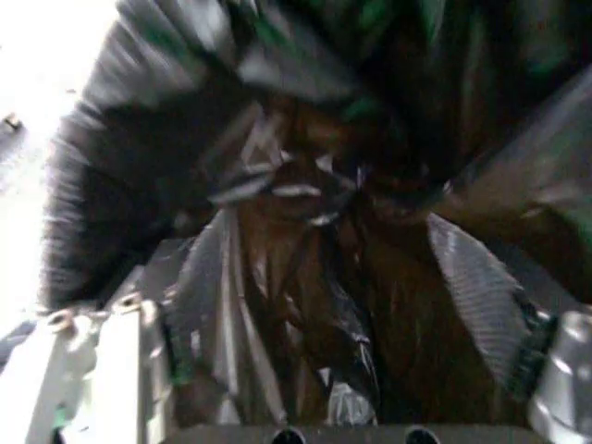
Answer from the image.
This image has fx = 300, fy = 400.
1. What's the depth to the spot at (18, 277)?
0.673 m
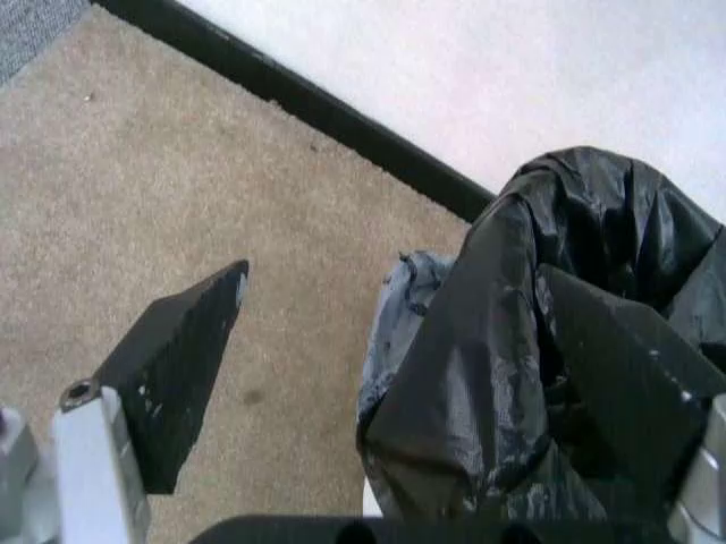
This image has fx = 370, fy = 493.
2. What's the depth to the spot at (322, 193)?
0.503 m
